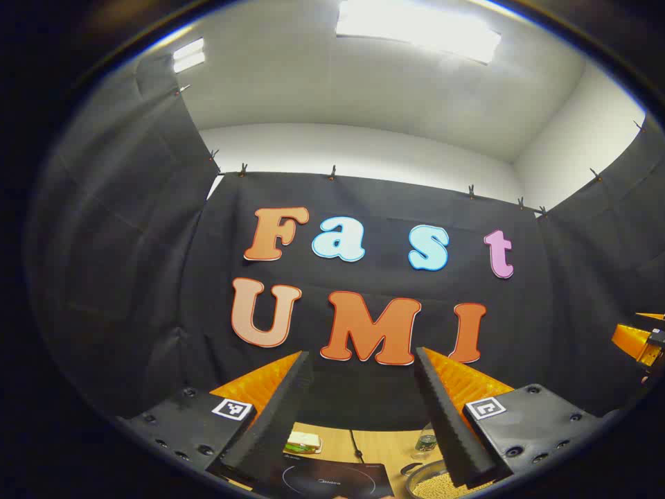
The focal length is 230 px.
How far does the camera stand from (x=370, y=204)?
101.9 cm

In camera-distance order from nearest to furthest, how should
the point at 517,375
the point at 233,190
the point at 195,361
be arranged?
the point at 517,375, the point at 195,361, the point at 233,190

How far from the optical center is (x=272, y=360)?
71.1 centimetres

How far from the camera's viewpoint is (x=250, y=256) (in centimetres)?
91.7

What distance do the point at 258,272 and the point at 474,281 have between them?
890 millimetres

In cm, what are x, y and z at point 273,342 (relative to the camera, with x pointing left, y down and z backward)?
(22.9, 38.9, -73.8)

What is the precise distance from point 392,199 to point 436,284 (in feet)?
1.664

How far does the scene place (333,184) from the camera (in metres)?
1.111

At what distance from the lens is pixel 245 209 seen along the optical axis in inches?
41.37

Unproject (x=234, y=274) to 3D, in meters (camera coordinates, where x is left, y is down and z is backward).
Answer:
(0.424, 0.121, -0.884)

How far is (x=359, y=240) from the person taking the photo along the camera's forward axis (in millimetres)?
911

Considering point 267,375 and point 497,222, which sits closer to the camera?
point 267,375

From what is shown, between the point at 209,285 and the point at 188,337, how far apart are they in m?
0.283

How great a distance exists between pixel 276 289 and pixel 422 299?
0.557 meters

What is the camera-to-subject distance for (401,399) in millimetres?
579

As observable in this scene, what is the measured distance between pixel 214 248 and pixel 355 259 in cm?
64.7

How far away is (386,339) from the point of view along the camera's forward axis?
69.9 cm

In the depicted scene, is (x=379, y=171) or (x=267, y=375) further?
(x=379, y=171)

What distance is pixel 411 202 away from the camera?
100.5 centimetres

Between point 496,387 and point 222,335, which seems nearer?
point 496,387

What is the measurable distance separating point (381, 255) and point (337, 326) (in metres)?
0.360

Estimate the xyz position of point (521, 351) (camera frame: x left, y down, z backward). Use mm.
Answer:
(-713, 456, -528)

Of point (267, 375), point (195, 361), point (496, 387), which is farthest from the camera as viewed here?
point (195, 361)
